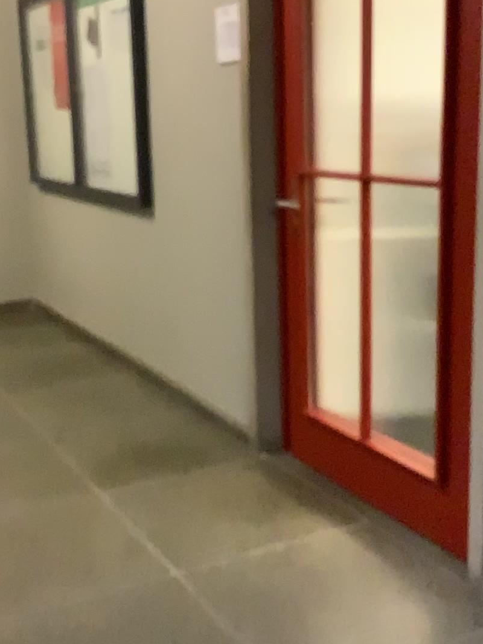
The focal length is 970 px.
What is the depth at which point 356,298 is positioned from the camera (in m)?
3.11

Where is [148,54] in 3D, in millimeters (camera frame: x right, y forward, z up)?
(-435, 4497, 1250)

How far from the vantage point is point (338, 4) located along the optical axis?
3098mm

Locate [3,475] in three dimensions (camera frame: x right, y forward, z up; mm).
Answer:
(-912, 3683, -586)

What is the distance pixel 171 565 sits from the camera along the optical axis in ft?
9.69

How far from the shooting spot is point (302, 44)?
3386mm

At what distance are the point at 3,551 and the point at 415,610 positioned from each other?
1289mm

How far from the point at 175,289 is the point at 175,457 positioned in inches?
35.3

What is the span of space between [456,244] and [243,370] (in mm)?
1537

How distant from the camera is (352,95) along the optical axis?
121 inches

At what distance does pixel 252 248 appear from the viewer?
376cm

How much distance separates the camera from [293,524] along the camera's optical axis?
10.5ft

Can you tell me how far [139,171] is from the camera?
15.4 feet

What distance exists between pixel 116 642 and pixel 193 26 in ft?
8.21

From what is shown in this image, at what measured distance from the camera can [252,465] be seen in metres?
3.75

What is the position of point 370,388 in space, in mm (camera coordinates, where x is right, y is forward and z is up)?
(537, 4091, -280)
